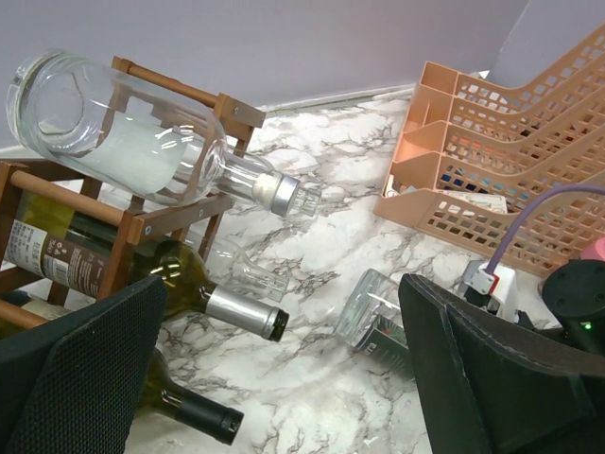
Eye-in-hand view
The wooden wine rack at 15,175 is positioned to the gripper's left.
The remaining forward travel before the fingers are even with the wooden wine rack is 15.2 cm.
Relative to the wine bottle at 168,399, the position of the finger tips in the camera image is higher.
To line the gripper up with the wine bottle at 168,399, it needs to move 11.0 cm to the left.
